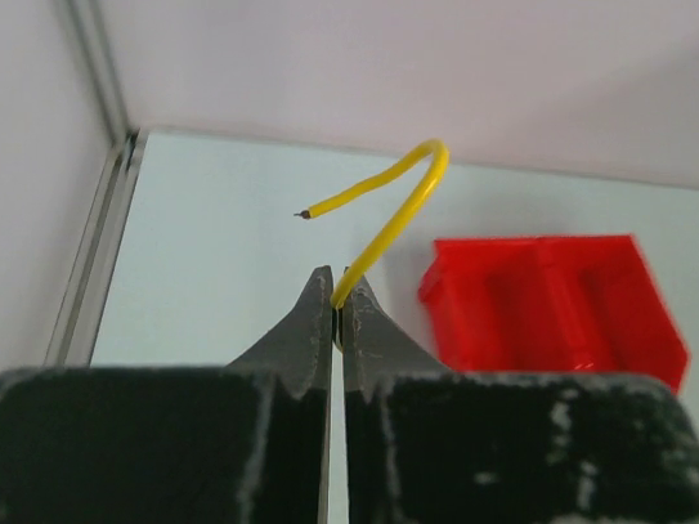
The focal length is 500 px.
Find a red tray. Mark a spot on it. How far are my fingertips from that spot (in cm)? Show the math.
Where the fingertips would meet: at (339, 278), depth ≈ 14.9 cm
Red tray: at (542, 304), depth ≈ 51.2 cm
Forward = object depth - fingertip depth = 51.2 - 14.9 = 36.3 cm
Right of the fingertips ≈ 20.3 cm
Down from the fingertips ≈ 7.0 cm
Distance = √(forward² + right² + down²) = √(36.3² + 20.3² + 7.0²) = 42.2 cm
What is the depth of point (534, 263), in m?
0.52
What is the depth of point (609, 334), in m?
0.57
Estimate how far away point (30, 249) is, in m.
0.44
